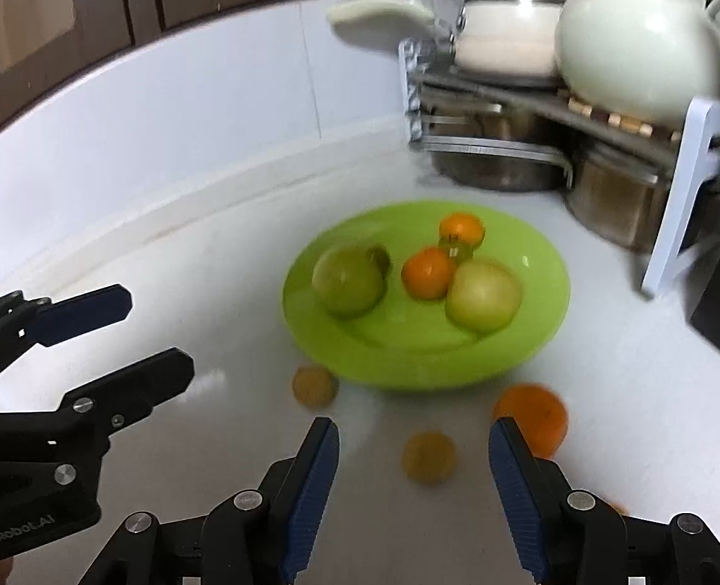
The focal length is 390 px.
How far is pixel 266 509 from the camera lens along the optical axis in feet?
0.24

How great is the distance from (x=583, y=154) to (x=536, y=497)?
33.7 centimetres

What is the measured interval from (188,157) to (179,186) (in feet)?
0.13

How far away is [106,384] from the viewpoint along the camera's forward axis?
10.6 centimetres

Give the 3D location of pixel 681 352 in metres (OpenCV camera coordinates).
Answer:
(0.232, 0.040, 0.209)

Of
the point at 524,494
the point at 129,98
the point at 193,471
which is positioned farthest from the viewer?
the point at 129,98

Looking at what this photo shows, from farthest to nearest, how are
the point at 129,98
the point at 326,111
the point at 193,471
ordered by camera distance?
1. the point at 326,111
2. the point at 129,98
3. the point at 193,471

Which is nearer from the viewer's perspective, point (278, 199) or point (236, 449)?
point (236, 449)

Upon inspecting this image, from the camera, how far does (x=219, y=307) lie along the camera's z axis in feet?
1.10

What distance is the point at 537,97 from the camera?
0.953 ft

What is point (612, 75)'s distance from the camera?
0.20 m

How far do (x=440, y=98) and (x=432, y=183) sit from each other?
11.1cm

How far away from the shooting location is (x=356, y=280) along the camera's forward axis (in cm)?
26.3

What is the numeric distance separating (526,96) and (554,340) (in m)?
0.22

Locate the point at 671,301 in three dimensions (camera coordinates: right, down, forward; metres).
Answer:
(0.256, 0.002, 0.247)

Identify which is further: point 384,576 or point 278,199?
point 278,199

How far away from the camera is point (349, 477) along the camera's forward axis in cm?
19.7

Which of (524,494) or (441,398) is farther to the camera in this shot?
(441,398)

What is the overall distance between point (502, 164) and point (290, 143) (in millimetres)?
278

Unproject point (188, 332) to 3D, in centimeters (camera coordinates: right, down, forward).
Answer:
(-15.1, 3.2, 31.6)

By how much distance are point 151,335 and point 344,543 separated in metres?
0.26

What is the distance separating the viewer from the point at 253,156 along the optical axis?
485 mm

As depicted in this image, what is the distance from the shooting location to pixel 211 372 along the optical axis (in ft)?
0.90
